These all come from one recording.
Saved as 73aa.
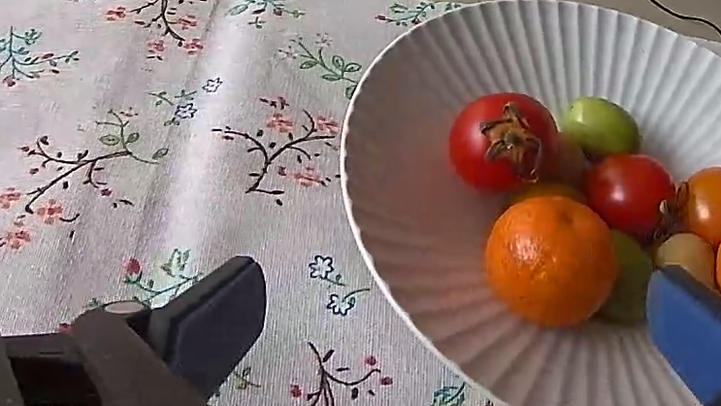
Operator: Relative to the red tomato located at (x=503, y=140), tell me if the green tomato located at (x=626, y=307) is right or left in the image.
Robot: right
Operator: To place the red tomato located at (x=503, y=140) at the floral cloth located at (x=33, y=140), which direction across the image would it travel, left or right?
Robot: left
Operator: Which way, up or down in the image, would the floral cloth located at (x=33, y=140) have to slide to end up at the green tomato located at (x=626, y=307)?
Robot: down
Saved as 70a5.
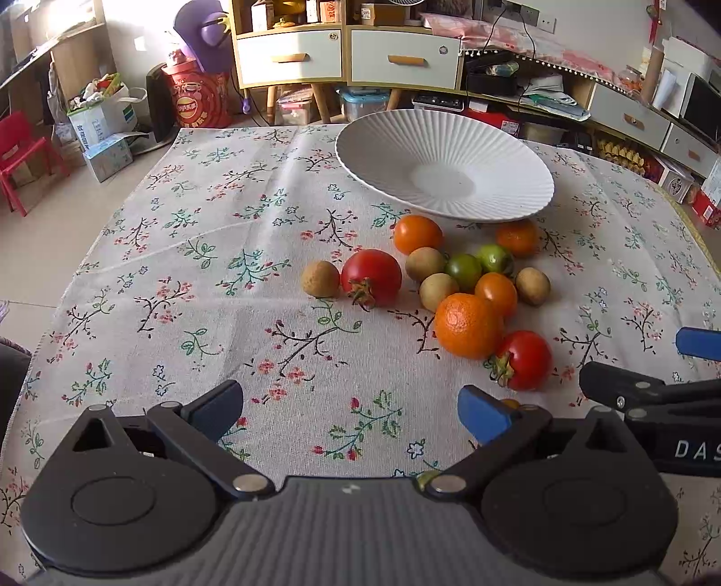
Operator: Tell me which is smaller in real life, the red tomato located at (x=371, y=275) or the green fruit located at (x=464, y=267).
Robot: the green fruit
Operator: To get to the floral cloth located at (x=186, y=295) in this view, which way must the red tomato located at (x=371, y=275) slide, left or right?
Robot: left
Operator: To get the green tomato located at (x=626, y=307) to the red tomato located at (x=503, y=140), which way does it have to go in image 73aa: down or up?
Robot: up
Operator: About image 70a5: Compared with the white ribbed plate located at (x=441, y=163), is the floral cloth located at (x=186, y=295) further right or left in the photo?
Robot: left
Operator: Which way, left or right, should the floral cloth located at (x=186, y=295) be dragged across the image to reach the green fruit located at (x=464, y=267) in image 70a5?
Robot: right
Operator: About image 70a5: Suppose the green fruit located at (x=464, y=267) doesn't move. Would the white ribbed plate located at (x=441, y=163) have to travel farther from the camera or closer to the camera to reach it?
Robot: closer
